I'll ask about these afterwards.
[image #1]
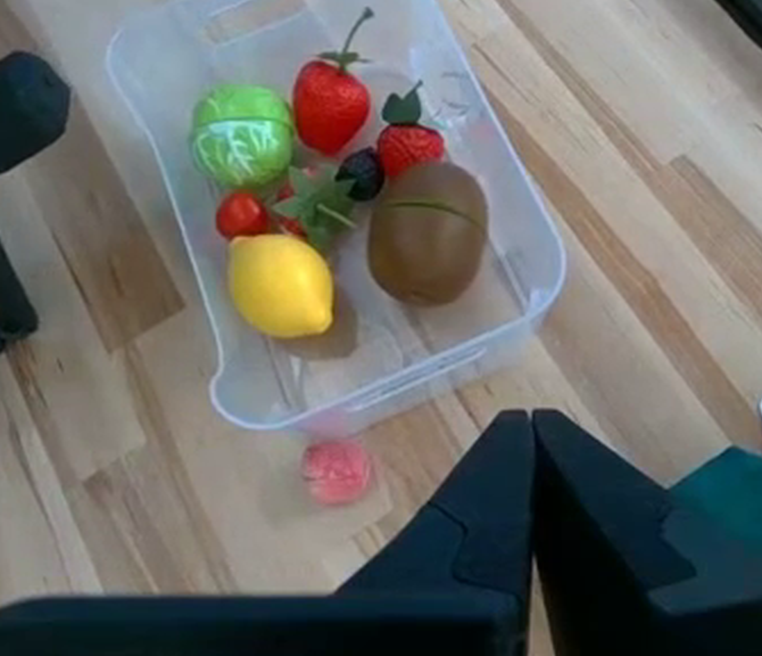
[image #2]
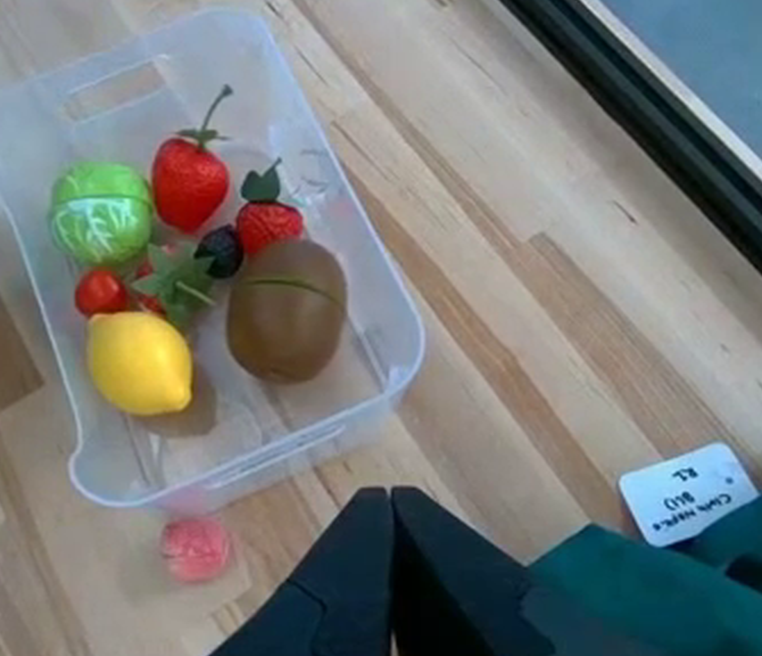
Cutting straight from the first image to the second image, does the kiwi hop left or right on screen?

Left.

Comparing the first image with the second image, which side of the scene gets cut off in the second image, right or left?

Left.

